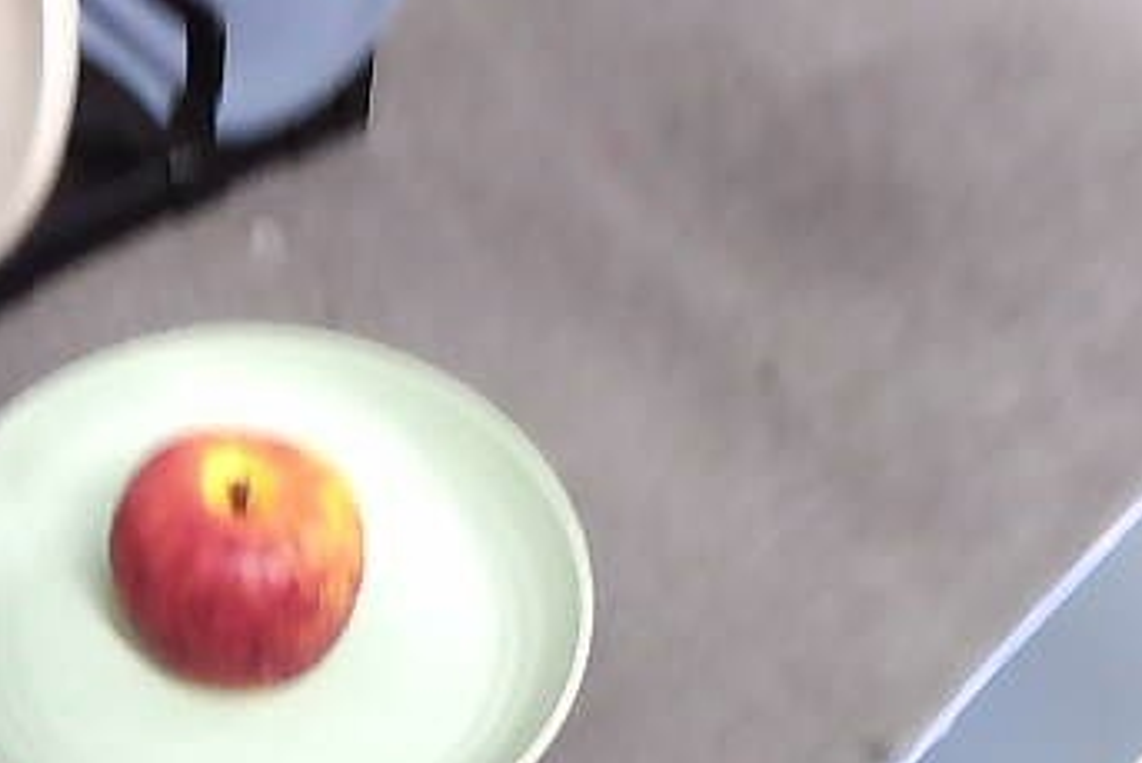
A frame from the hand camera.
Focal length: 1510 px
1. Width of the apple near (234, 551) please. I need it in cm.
7.0 cm
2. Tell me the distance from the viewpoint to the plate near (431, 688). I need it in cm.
45.8 cm
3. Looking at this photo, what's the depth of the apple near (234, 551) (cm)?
40.7 cm
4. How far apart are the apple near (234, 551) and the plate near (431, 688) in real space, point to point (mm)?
83 mm
